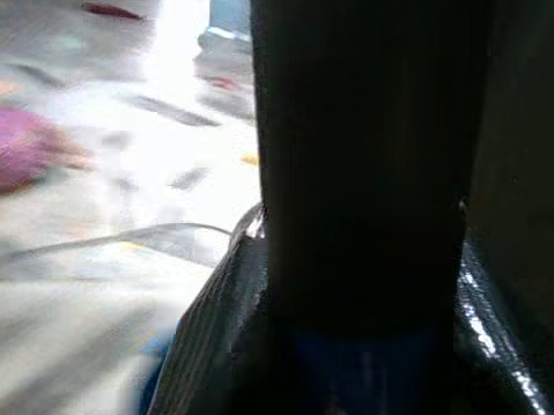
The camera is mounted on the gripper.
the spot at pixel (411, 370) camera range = 6.2 cm
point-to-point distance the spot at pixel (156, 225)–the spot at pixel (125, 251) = 10.2 cm
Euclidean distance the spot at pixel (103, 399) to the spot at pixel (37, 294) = 26.3 cm
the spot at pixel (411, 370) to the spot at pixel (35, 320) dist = 99.8 cm
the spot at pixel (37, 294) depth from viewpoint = 95.9 cm
